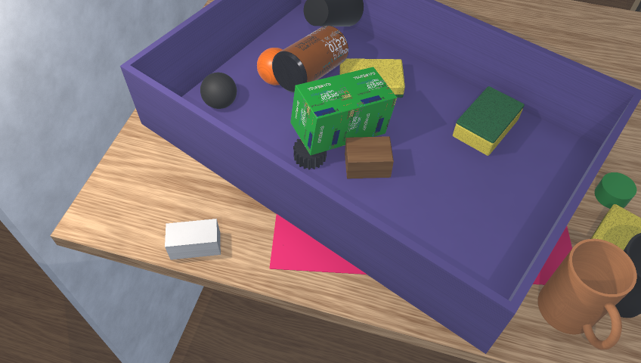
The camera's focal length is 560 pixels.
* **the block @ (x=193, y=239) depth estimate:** 71.1 cm.
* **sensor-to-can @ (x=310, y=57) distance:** 82.6 cm.
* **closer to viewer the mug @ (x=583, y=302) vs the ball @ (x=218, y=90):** The mug.
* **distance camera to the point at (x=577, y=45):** 99.1 cm.
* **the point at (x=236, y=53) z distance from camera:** 96.7 cm.
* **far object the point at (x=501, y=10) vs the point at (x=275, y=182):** The point at (x=501, y=10).
